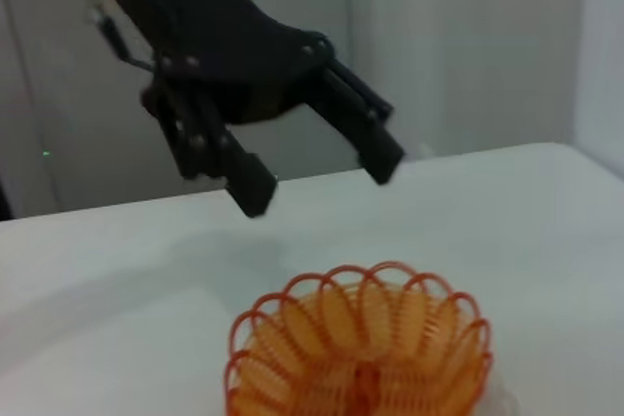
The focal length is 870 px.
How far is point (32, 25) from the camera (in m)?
1.573
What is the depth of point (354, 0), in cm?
167.0
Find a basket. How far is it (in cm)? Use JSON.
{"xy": [358, 370], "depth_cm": 52.8}
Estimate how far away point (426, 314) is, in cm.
53.8
